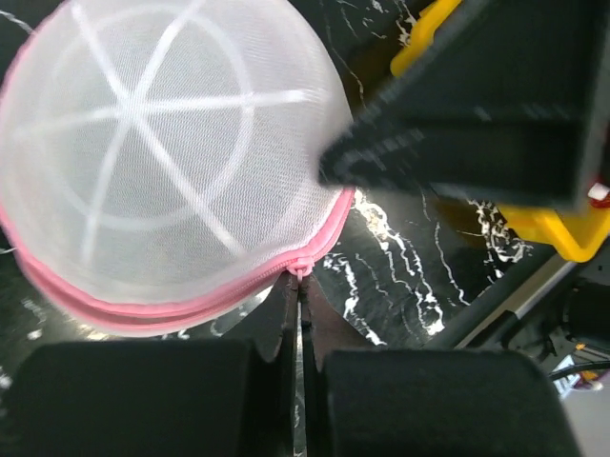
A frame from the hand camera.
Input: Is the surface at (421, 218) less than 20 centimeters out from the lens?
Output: No
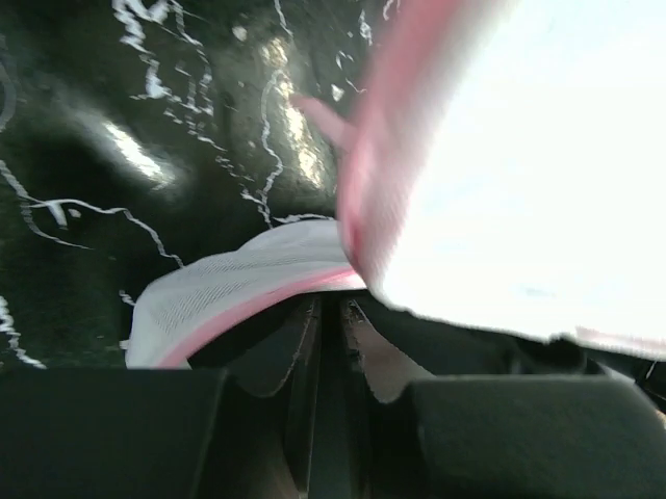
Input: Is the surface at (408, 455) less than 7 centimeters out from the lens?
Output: Yes
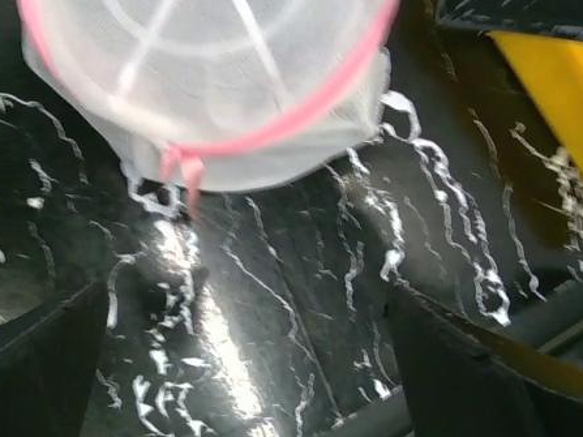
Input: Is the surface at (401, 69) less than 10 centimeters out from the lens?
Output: No
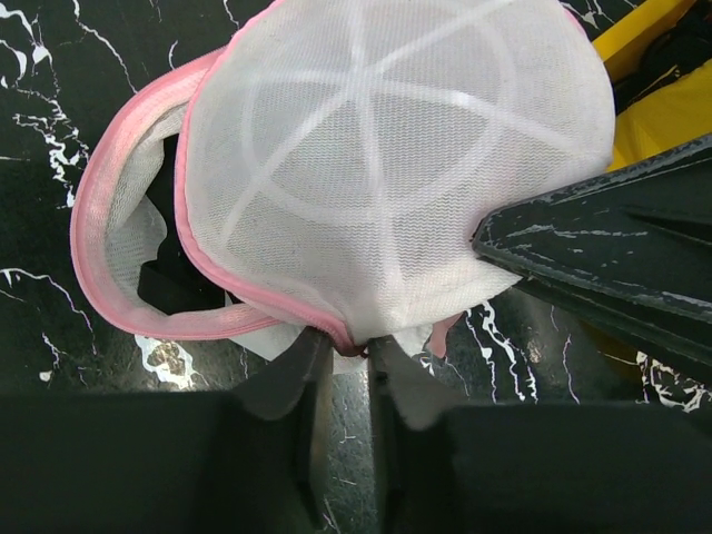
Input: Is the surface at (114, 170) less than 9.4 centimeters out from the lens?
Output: No
